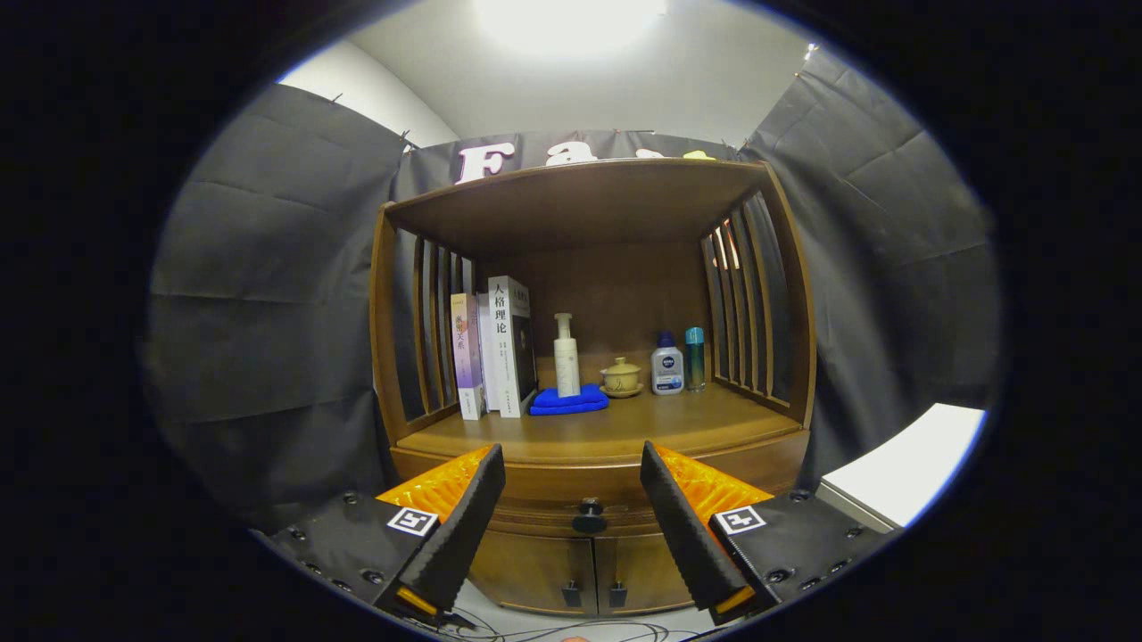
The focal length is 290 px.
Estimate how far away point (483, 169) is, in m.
1.181
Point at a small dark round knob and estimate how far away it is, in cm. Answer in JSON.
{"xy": [589, 522], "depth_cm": 23.9}
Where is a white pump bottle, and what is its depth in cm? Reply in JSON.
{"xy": [565, 344], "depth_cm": 54.0}
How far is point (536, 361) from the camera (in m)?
0.637
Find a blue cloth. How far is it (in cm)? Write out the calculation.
Location: (549, 404)
Opposite edges: (532, 404), (606, 396)
Size in pixels = sqrt((606 - 532)**2 + (404 - 396)**2) = 74 px
True size ~ 12.7 cm
Distance from the camera = focal length * true size / size in pixels = 290 * 12.7 / 74 = 49.8 cm
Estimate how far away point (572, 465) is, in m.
0.284
